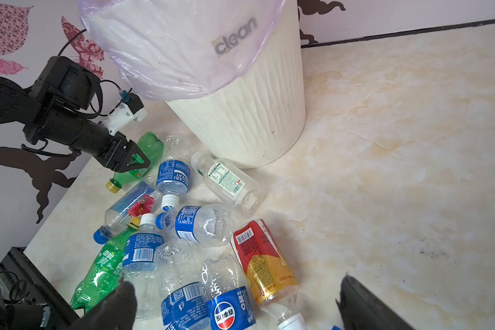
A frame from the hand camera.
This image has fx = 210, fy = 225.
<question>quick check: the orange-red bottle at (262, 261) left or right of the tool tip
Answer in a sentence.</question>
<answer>The orange-red bottle at (262, 261) is positioned to the gripper's right.</answer>
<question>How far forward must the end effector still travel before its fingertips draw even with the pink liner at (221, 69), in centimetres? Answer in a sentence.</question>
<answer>Only counting the approach direction, the pink liner at (221, 69) is forward of the fingertip plane by 19.5 cm.</answer>
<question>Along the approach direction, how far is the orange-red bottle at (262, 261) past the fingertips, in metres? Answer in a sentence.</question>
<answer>The forward distance from the fingertips along the gripper's axis to the orange-red bottle at (262, 261) is 0.127 m.</answer>
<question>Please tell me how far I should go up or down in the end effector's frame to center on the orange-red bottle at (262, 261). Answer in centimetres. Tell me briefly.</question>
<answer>Move the gripper 12.9 cm down.</answer>
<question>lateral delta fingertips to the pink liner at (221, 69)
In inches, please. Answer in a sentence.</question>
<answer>The sideways correction needed to align the end effector with the pink liner at (221, 69) is 0.6 in left.</answer>
